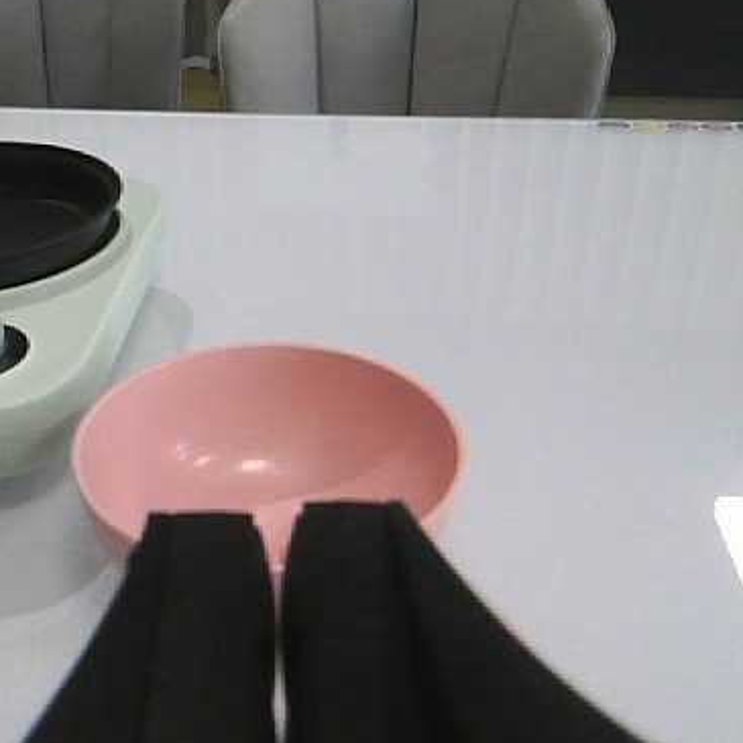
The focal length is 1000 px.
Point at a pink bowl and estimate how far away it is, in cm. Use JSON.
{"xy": [261, 430], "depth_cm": 39.6}
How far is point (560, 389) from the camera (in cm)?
47.6
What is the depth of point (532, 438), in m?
0.440
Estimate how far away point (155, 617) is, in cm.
8.9
